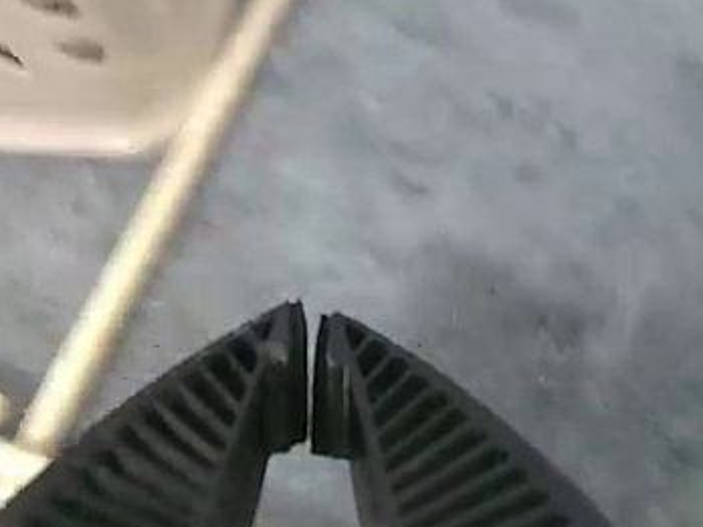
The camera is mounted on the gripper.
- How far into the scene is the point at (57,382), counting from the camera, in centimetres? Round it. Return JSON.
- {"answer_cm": 18}
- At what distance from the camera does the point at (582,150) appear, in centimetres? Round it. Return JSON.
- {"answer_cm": 18}
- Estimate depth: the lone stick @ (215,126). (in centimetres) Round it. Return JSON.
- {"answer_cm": 19}
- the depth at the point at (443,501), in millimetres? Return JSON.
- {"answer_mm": 96}
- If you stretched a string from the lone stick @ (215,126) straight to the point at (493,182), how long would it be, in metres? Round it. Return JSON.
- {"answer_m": 0.06}
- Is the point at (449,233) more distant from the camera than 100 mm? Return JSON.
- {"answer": true}
